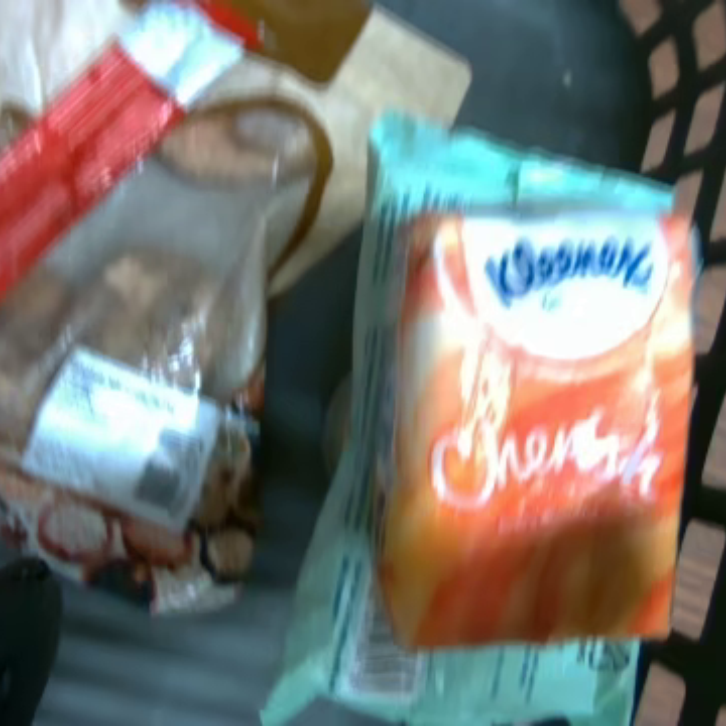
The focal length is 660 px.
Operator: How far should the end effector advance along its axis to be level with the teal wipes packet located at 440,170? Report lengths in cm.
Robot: 7.0 centimetres
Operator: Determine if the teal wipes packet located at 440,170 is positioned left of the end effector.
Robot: no
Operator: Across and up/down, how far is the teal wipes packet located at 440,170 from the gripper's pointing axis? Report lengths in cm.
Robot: right by 1.0 centimetres; up by 4.8 centimetres
